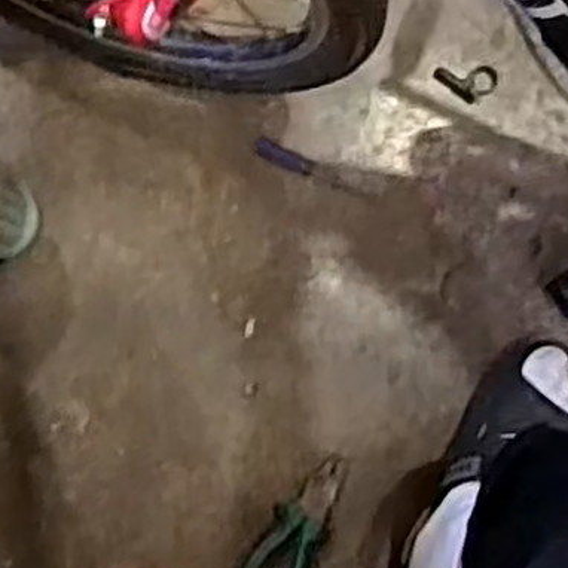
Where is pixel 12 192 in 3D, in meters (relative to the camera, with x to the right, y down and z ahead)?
(-0.245, -0.082, 0.933)

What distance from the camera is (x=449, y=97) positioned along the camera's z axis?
0.990m

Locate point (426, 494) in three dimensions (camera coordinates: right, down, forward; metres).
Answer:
(0.133, 0.198, 0.967)

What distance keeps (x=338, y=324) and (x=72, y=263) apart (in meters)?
0.251

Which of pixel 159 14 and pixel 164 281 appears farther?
pixel 164 281

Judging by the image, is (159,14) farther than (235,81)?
No

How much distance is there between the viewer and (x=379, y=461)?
95.8 cm

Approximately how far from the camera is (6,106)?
3.117 feet

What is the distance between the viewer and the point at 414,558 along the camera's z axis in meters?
0.890

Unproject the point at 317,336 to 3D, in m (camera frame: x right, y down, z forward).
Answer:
(0.031, 0.049, 0.956)

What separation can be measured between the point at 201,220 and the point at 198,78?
0.127 m

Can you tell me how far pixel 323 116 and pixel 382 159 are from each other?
70 millimetres

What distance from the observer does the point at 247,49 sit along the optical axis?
895 mm

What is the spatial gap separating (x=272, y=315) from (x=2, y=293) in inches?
9.85

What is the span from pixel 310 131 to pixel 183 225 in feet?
0.473

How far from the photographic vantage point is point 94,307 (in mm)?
939

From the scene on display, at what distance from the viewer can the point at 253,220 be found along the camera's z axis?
96.9 cm

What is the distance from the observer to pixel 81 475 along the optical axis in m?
0.929

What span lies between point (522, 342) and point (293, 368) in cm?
21.1

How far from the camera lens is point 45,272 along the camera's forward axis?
940mm

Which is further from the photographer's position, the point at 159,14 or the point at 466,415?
the point at 466,415
